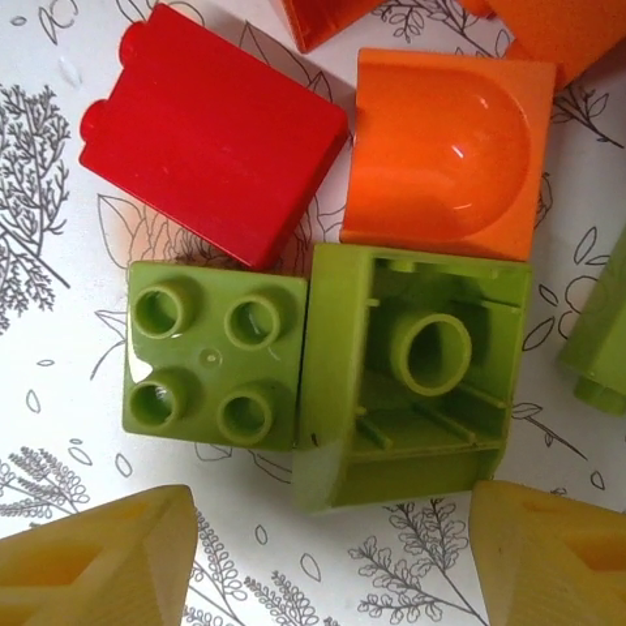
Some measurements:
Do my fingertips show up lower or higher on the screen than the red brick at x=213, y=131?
Lower.
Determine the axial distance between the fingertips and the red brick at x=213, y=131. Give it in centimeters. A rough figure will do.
About 2 cm.
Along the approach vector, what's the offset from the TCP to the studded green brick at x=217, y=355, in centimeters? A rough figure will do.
About 1 cm.
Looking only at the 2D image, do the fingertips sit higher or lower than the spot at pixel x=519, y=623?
Higher.
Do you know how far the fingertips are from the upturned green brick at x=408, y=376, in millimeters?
About 30 mm.
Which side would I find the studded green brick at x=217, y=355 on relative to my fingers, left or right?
Left.
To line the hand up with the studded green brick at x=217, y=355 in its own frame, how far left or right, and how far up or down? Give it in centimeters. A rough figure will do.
2 cm left, 3 cm up.
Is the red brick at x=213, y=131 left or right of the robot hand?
Left.
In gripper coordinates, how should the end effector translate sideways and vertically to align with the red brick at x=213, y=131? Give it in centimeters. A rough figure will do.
2 cm left, 6 cm up.
